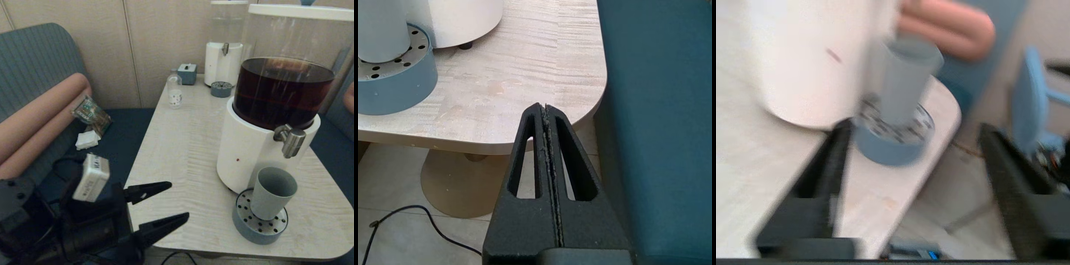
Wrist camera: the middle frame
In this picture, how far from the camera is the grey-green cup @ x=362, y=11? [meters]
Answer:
It's 0.247 m away.
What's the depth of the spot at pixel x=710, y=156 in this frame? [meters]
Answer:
Approximately 0.688 m.
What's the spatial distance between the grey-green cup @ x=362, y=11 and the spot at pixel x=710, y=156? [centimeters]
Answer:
Looks like 74.0 cm.
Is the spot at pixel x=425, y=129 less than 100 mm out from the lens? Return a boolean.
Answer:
False
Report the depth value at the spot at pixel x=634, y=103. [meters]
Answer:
0.795 m, roughly.
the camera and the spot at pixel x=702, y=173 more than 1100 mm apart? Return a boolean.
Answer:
False
